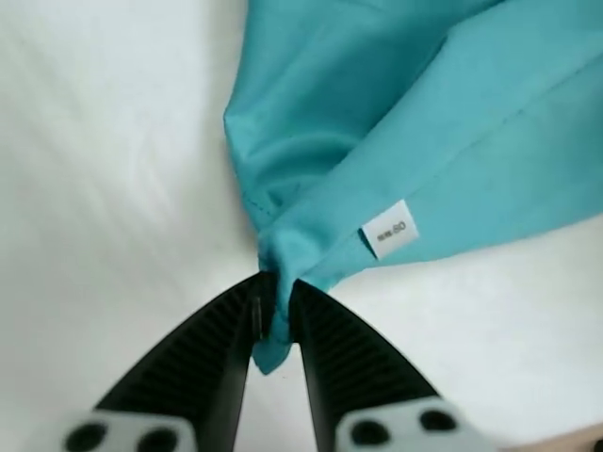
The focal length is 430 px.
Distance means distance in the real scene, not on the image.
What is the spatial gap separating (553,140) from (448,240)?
0.154 ft

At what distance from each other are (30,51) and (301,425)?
0.595 feet

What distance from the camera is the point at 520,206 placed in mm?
148

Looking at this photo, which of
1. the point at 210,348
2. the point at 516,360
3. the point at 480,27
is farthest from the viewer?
the point at 516,360

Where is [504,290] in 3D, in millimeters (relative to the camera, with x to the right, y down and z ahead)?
(80, 26, 161)

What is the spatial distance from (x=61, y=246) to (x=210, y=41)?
0.314 feet

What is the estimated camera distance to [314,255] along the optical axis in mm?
144

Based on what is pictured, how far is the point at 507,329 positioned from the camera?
16.7 centimetres

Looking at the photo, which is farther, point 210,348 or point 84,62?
point 84,62

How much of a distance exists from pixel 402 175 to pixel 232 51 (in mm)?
69

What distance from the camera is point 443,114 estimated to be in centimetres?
13.4

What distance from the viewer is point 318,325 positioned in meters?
0.107

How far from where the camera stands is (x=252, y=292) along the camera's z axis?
0.398 ft

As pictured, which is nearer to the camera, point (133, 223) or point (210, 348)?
point (210, 348)

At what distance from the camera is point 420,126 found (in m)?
0.135

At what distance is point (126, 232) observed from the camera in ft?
0.533

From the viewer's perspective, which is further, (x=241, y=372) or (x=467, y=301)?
(x=467, y=301)

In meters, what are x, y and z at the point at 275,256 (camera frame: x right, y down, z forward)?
(-0.005, 0.012, 0.139)

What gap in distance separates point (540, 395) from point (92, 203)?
0.637 ft

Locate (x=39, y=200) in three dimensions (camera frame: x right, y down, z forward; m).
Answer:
(-0.094, -0.008, 0.160)

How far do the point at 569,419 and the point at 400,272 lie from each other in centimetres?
10.3

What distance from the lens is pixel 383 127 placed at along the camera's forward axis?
0.135 m

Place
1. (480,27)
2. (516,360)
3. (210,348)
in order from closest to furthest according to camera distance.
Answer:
(210,348) → (480,27) → (516,360)
